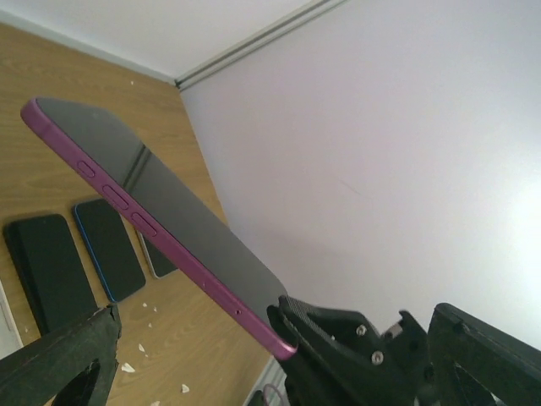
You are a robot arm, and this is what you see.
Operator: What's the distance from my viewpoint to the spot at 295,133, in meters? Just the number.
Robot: 0.807
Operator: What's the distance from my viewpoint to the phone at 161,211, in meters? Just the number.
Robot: 0.131
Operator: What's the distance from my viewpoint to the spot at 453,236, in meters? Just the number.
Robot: 0.731
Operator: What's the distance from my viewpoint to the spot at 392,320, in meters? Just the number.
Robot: 0.797
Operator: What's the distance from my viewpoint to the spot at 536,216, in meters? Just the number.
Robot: 0.676
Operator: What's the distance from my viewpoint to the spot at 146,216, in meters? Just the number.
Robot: 0.121
